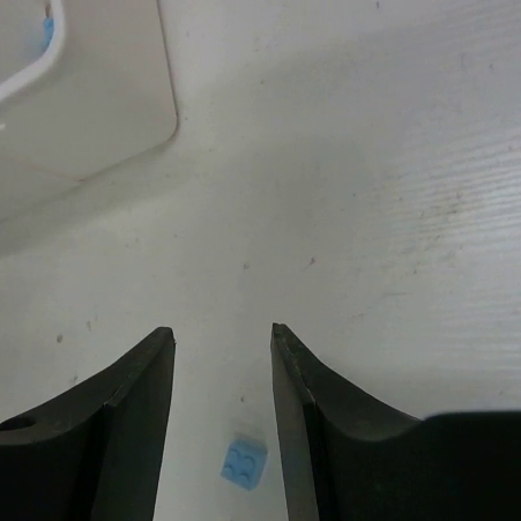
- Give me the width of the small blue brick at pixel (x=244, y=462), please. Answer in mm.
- Approx. 18 mm.
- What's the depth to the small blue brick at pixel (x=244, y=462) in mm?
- Approx. 204 mm.
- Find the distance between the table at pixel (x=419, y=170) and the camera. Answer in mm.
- Approx. 188 mm.
